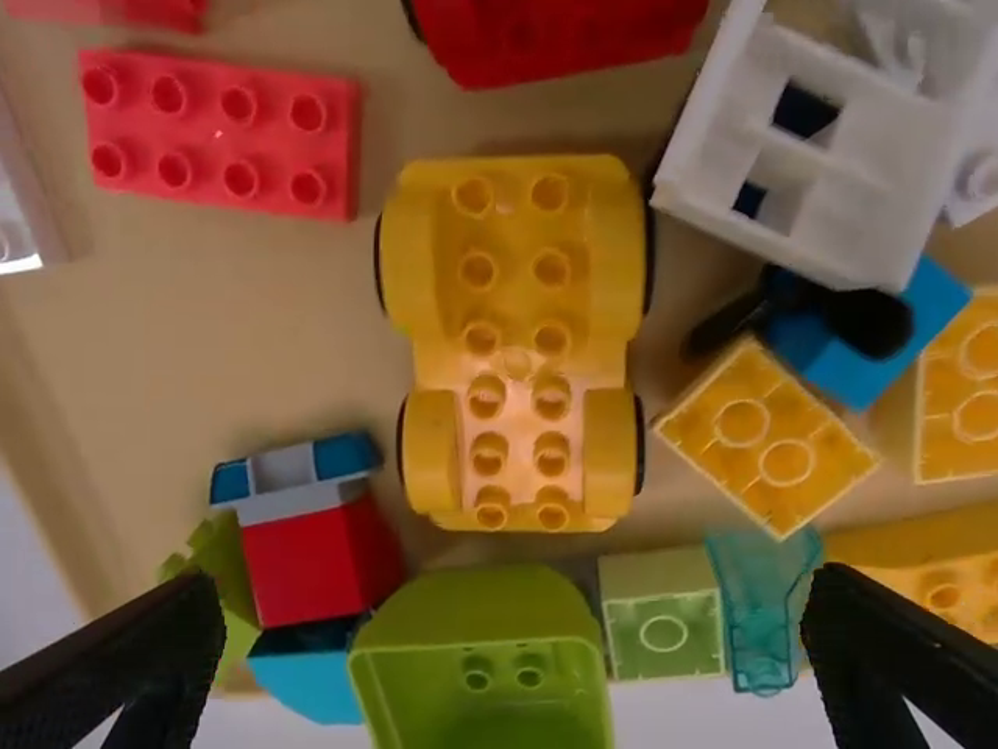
How wide is the yellow block @ (750, 428), for grasping purposes (cm)? -> 3.2 cm.
Estimate depth: the yellow block @ (750, 428). Measure in cm. -> 14.9 cm.
